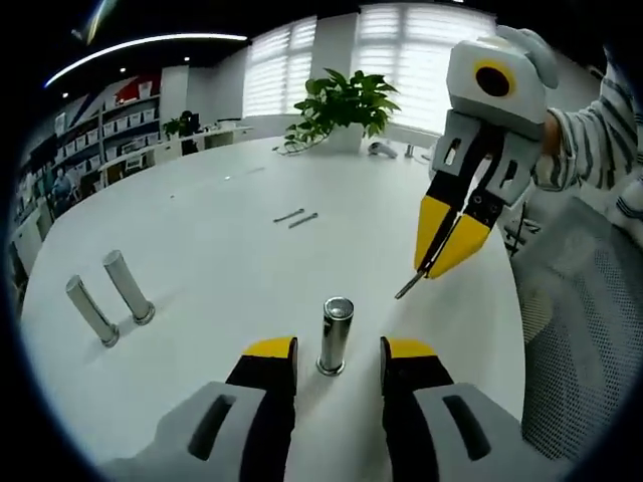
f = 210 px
Pixel x=304, y=377 sits 11.6 cm from the camera.
Measured in 3D, the distance from pixel x=304, y=377 to pixel x=307, y=381 is 0.3 cm.
Between pixel x=350, y=119 and pixel x=323, y=281, the distance is 69.5 cm.
As for pixel x=350, y=119 and pixel x=245, y=223, the farther away is pixel x=350, y=119.
Along the camera's viewing axis, pixel x=281, y=233 is 25.4 cm out.
Of the two, pixel x=250, y=358 and pixel x=307, y=381, the one nearest the camera is pixel x=250, y=358.
